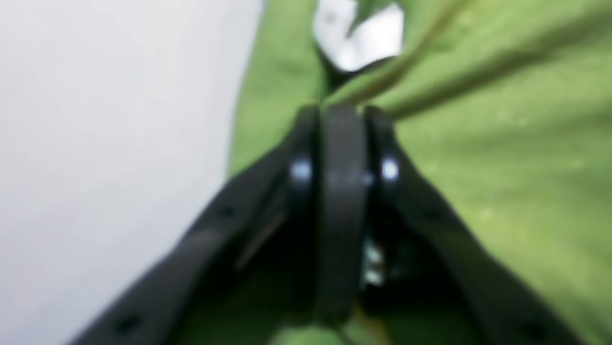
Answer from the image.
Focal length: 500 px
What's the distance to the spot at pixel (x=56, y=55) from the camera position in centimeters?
Somewhere near 11.2 cm.
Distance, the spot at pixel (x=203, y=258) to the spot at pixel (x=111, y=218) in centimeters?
5.2 cm
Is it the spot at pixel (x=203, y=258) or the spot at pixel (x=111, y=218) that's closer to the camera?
The spot at pixel (x=203, y=258) is closer to the camera.
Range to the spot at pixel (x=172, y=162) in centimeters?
Close to 12.2 cm.
